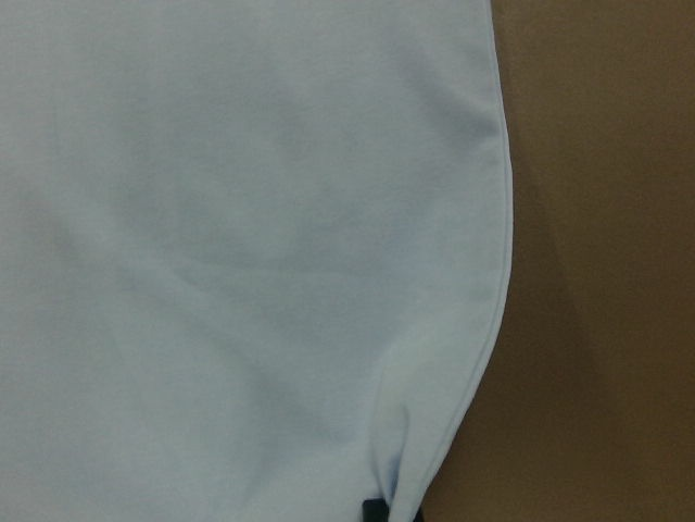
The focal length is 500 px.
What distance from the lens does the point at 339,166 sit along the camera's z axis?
0.708 feet

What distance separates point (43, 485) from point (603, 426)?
0.235 metres

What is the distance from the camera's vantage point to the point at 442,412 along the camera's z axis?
199 mm

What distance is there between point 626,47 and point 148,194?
0.702ft

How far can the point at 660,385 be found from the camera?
7.85 inches

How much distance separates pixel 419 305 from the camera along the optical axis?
8.23 inches

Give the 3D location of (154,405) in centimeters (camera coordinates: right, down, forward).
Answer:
(-8.3, 6.2, 21.4)

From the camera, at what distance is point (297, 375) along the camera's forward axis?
0.211 metres

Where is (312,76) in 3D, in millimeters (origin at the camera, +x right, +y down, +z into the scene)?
(-16, -80, 220)

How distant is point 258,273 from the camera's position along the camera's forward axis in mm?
215

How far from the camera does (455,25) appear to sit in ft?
0.709

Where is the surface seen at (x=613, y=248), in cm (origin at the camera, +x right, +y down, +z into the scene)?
(10.8, -0.4, 20.5)

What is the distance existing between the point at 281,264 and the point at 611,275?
0.136 metres

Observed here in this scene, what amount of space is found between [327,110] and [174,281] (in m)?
0.099

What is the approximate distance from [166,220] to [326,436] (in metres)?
0.115

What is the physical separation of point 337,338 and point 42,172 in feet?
0.500

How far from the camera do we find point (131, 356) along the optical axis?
0.216 m

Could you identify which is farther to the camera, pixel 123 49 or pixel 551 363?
pixel 123 49

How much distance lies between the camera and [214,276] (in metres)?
0.216

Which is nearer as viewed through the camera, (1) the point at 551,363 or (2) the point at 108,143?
(1) the point at 551,363

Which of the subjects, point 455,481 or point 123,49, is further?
point 123,49
